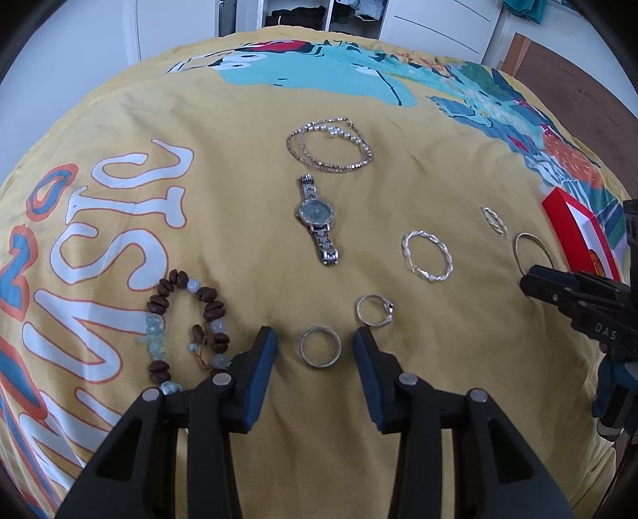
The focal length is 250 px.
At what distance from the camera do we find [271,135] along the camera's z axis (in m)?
0.190

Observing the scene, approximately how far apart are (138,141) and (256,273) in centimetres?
18.9

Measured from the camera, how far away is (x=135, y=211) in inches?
5.17

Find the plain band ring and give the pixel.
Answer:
(320, 346)

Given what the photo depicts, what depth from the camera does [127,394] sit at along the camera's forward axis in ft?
0.253

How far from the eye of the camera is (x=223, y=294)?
0.387 ft

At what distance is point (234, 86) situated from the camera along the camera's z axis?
24.1 centimetres

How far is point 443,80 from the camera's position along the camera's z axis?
45.2 centimetres

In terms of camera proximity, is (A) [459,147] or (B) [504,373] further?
(A) [459,147]

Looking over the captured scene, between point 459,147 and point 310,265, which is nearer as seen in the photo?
point 310,265

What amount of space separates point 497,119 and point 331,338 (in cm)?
63.5

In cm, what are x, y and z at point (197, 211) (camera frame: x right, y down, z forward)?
(-7.5, -3.7, 14.0)

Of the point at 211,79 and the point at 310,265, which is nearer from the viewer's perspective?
the point at 310,265

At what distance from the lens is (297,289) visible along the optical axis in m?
0.126

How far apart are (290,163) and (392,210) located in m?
0.084

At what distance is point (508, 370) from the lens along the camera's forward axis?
0.113 m

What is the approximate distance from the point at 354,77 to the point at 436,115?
5.86 inches

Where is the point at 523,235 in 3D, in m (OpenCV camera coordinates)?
(0.214, -0.035, 0.183)
